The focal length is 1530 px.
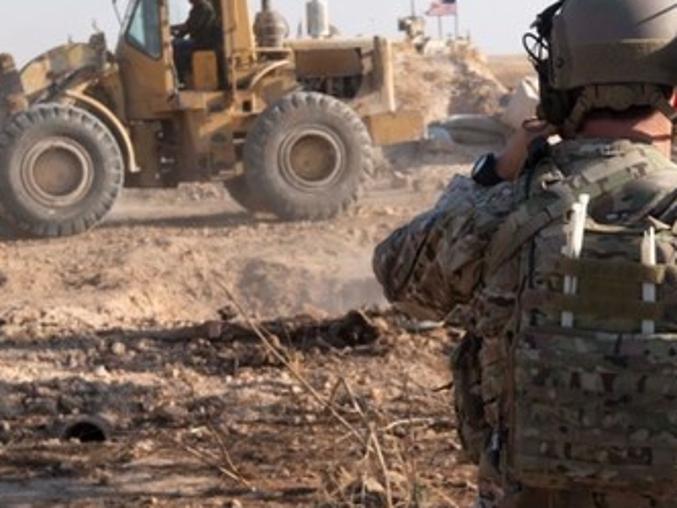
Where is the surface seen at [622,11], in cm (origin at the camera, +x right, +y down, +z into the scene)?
(42, -36, 224)

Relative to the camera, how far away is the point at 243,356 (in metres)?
7.60

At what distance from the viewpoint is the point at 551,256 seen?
214 cm

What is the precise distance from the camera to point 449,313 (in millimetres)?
2551

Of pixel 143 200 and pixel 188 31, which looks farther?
pixel 143 200

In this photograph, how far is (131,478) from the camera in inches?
223

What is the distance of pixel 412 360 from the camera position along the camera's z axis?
24.6 ft

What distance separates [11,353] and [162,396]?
131 centimetres

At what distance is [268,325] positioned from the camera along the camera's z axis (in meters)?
8.14

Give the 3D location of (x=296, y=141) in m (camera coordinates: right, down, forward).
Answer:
(-0.37, -1.00, 13.59)

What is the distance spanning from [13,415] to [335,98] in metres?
7.94

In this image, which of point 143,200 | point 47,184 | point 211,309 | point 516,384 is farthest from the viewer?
point 143,200

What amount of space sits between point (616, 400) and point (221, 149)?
11612 millimetres

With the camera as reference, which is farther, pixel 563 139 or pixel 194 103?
pixel 194 103

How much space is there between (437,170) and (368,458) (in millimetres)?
13070

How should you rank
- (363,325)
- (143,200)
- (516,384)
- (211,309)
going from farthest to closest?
(143,200), (211,309), (363,325), (516,384)

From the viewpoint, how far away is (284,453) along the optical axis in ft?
19.6

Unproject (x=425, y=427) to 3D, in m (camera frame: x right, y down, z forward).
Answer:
(0.35, 0.70, 6.18)

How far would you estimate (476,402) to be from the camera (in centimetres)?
238

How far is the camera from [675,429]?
81.9 inches

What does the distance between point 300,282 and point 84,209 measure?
280 cm

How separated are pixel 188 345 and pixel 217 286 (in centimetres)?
318
